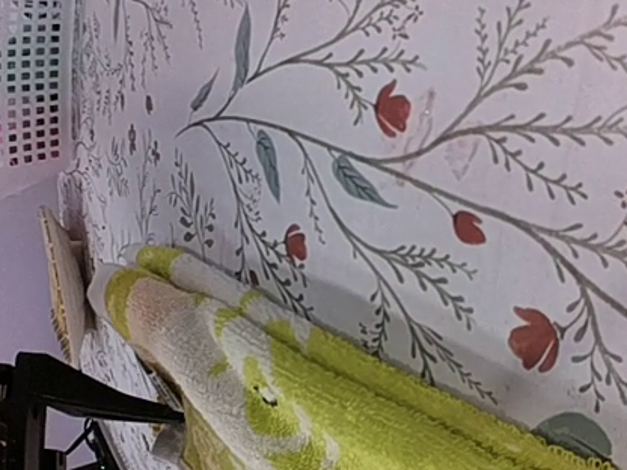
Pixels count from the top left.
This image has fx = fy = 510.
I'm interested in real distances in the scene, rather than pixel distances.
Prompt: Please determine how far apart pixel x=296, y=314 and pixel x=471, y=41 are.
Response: Approx. 93 millimetres.

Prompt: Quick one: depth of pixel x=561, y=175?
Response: Approx. 76 millimetres.

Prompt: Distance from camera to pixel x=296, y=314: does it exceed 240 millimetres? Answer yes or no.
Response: No.

